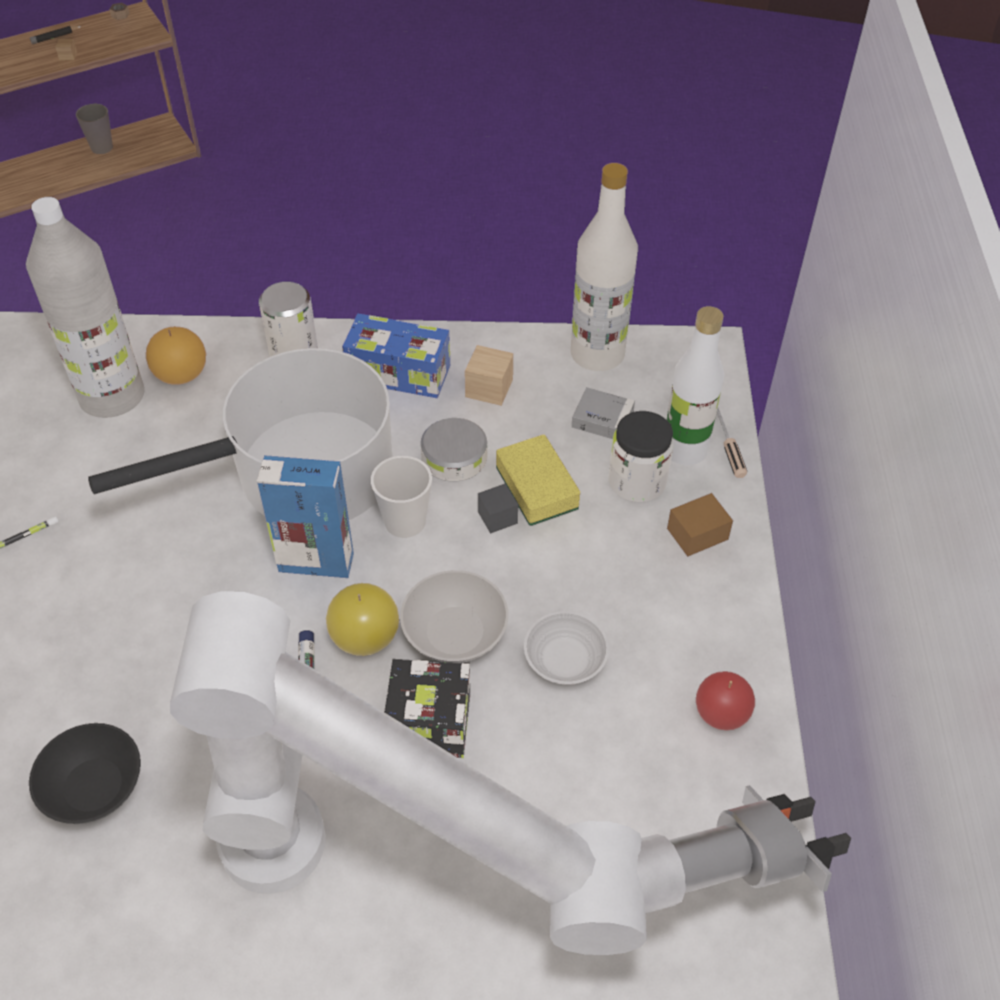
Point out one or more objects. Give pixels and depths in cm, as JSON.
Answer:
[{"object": "pot", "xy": [291, 422], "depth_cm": 159.9}, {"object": "bottle", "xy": [83, 314], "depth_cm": 147.0}]

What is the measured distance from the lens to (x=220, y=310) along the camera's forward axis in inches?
109.35

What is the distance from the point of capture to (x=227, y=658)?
0.924 meters

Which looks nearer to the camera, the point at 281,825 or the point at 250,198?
the point at 281,825

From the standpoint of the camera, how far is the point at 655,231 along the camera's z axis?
2963mm

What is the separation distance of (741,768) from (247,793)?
52.9 cm

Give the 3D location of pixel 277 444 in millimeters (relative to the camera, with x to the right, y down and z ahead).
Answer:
(-288, -72, 1574)

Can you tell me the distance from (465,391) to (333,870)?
66.7 centimetres

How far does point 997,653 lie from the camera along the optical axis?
0.959 m

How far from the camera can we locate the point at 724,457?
157.0cm

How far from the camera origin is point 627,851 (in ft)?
3.411

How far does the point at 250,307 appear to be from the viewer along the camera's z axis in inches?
109.62

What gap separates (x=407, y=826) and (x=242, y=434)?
0.557 metres

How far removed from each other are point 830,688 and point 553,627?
35.0 cm

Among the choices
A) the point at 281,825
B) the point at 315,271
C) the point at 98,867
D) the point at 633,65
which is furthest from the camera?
the point at 633,65

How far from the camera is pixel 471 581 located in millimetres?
1412

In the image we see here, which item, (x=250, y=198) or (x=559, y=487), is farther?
(x=250, y=198)

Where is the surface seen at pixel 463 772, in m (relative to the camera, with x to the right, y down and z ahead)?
(-0.030, 0.224, 1.001)
